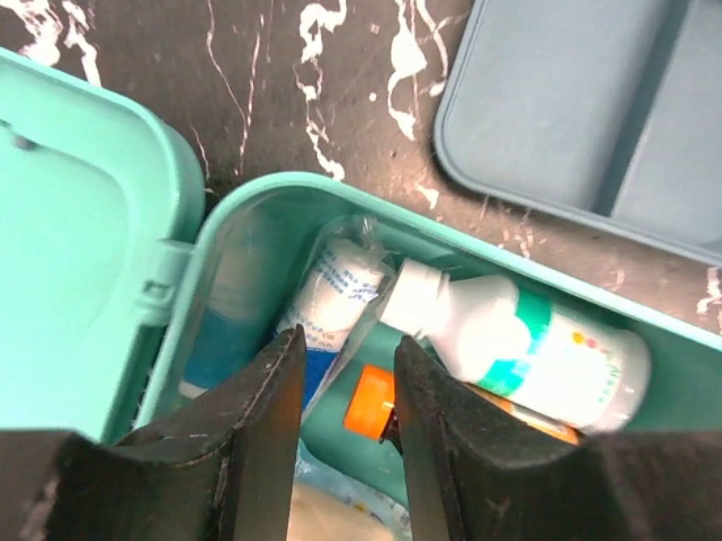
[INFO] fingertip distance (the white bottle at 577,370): 3.7 inches
